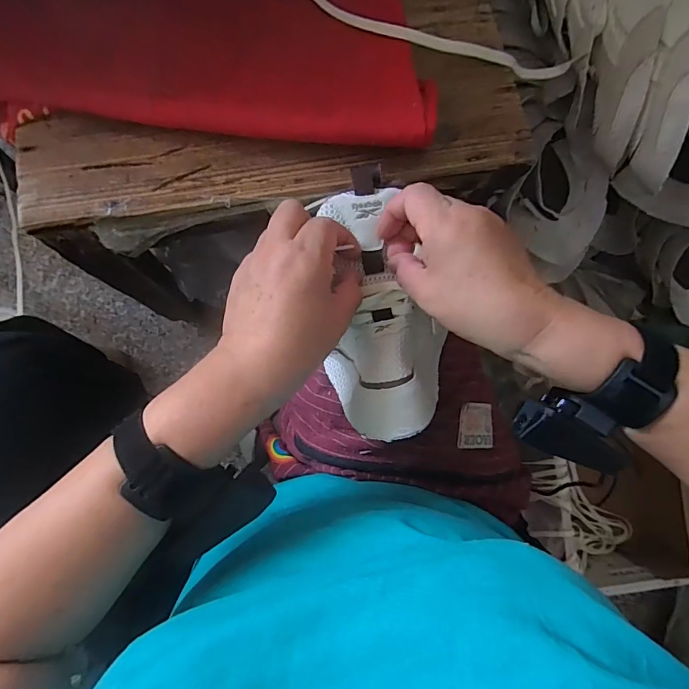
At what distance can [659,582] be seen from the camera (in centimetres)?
69.1

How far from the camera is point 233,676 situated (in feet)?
0.608

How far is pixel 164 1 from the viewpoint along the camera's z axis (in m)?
0.371

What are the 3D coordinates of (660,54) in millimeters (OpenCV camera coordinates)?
(253, -232, 358)

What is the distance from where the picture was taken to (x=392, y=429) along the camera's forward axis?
31.0 cm

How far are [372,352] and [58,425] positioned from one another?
0.834 ft

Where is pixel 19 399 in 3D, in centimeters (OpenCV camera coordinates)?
(-23.8, 4.0, 32.8)

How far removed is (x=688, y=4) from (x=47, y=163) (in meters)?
0.508

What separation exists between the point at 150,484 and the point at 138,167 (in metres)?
0.252

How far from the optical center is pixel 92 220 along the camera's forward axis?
0.352 metres

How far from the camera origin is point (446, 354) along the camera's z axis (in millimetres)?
390

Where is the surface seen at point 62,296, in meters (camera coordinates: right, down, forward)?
(-0.494, -0.085, 0.785)

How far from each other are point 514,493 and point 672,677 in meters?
0.222

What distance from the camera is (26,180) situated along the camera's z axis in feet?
1.135

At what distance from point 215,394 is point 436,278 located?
151 mm

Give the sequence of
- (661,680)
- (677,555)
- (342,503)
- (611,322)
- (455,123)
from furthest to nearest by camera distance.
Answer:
(677,555) > (455,123) > (342,503) > (611,322) > (661,680)

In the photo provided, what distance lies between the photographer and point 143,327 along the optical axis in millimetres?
798

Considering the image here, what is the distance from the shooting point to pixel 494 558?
8.54 inches

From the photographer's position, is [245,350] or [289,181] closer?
[245,350]

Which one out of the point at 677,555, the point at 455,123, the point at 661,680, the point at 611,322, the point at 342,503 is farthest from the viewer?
the point at 677,555

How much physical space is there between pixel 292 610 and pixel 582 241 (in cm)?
62.7

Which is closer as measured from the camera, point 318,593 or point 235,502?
point 318,593

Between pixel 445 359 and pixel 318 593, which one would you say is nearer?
pixel 318 593
